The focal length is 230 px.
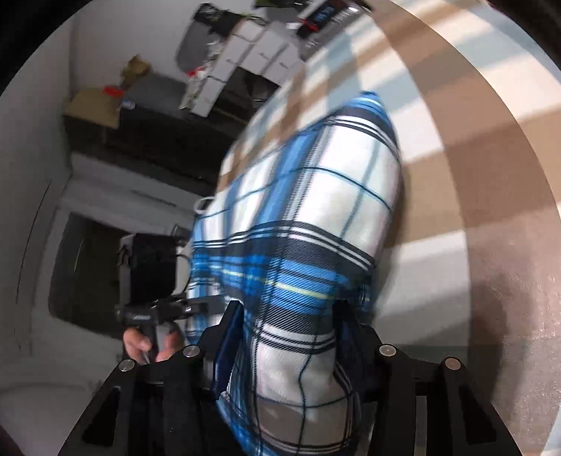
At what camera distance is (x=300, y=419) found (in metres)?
0.083

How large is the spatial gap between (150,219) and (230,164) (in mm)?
2881

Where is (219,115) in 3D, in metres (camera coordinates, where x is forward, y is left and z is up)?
(1.743, 0.519, 0.956)

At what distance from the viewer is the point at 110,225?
8.399 feet

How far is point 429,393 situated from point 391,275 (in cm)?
7.9

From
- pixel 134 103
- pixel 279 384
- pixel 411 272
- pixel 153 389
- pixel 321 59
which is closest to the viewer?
pixel 153 389

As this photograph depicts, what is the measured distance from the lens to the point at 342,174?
0.104 meters

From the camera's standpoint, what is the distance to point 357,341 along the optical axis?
0.265 feet

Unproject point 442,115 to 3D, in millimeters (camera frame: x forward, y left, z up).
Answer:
(118, -112, 83)

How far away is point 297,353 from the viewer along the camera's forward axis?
93mm

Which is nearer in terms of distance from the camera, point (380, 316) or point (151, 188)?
point (380, 316)

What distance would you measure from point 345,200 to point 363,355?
2.65 inches

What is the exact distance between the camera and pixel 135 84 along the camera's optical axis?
139.2cm

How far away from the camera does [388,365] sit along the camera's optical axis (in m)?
0.063

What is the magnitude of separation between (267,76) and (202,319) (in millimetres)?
1536

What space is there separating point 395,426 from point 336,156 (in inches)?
4.37

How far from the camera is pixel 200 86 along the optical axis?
1343 mm

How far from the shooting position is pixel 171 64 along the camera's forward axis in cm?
147.9

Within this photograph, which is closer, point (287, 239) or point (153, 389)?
point (153, 389)

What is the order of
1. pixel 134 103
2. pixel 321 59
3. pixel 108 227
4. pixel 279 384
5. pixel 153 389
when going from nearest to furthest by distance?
pixel 153 389 → pixel 279 384 → pixel 321 59 → pixel 134 103 → pixel 108 227

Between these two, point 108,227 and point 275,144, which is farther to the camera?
point 108,227

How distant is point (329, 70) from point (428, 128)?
0.828 feet

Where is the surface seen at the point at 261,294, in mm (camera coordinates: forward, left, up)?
(108, 9, -32)
